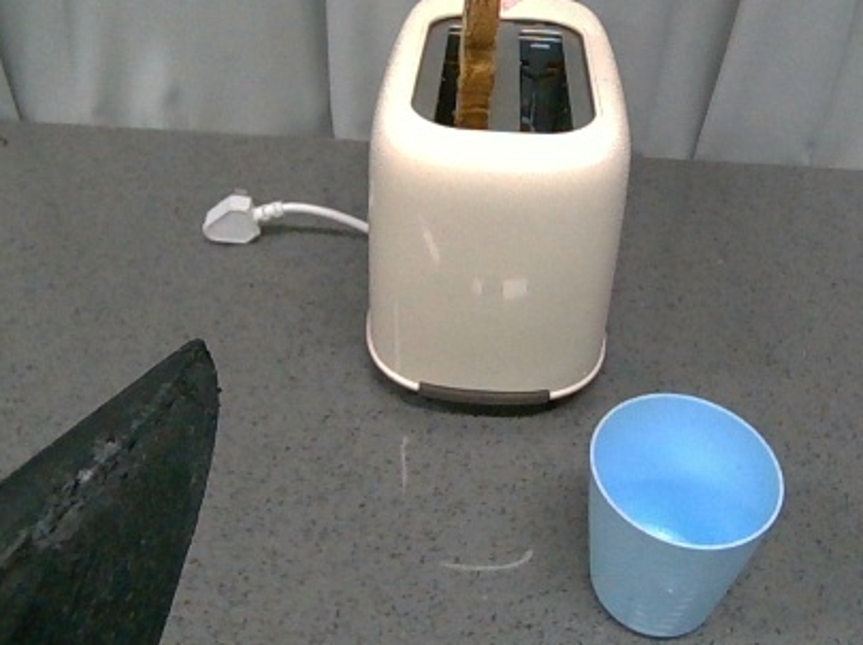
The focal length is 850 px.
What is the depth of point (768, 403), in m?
0.487
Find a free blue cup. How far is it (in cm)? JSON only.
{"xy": [685, 503], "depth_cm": 39.5}
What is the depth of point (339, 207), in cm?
62.6
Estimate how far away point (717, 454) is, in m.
0.378
